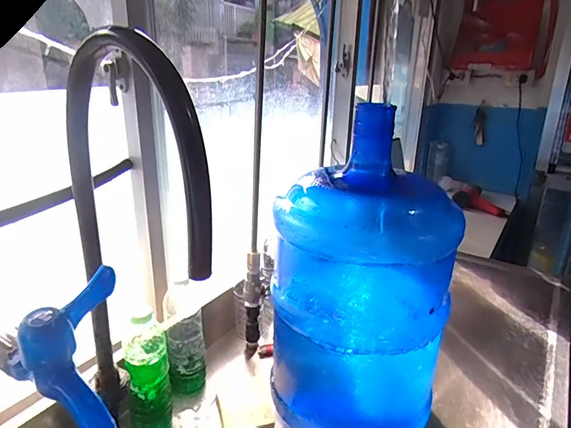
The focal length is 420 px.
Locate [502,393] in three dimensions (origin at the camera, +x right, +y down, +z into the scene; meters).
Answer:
(0.381, 0.315, 0.737)

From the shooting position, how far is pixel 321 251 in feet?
1.621

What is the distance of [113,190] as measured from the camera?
72.2 centimetres

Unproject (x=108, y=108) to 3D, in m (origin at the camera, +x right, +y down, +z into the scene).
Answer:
(-0.281, -0.167, 0.667)

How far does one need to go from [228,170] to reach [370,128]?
1.416 feet

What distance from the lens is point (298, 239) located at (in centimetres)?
51.0

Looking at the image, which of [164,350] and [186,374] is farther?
[186,374]

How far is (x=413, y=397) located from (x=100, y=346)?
1.455 ft

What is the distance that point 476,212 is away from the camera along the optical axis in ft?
5.342

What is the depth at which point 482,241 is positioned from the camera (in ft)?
4.623

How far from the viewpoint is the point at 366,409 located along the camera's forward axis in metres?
0.606

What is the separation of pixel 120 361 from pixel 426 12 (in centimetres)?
148.2

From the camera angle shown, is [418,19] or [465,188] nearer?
[418,19]

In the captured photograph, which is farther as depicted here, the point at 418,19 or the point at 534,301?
the point at 418,19

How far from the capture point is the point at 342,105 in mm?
1202

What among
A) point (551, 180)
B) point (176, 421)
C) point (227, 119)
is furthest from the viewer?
point (551, 180)

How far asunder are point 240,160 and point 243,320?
1.098 feet

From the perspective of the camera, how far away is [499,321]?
3.066 ft

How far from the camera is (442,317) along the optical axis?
0.558 m

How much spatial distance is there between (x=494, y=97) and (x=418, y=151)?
41.6 centimetres

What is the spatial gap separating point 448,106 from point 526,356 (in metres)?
1.172

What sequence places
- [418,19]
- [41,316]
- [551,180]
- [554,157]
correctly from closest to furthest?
[41,316] < [418,19] < [551,180] < [554,157]

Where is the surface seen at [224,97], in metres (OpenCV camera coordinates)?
(-0.122, -0.232, 0.842)
